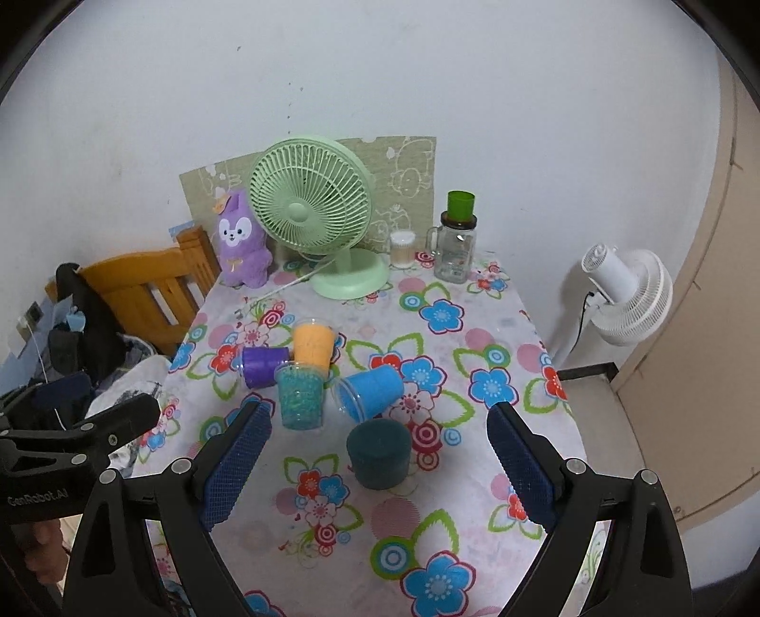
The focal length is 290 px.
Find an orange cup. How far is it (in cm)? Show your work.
Position in the image: (312, 345)
Opposite edges: (292, 343), (332, 352)
Apparent size = √((332 − 292)² + (352 − 343)²) = 41 px
Physical size ≈ 6.3 cm
Depth = focal length × physical size ÷ apparent size = 290 × 6.3 ÷ 41 = 44.6 cm
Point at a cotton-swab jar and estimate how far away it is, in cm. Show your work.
Position in the image: (402, 248)
Opposite edges: (403, 230), (403, 268)
Apparent size = 268 − 230 = 38 px
Physical size ≈ 8.6 cm
Depth = focal length × physical size ÷ apparent size = 290 × 8.6 ÷ 38 = 65.6 cm
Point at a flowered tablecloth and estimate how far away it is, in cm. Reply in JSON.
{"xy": [475, 379], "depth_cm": 43.4}
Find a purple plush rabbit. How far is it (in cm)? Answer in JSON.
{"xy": [243, 241], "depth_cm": 57.1}
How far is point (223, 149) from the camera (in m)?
0.50
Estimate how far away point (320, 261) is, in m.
0.66
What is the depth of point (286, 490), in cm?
32.5
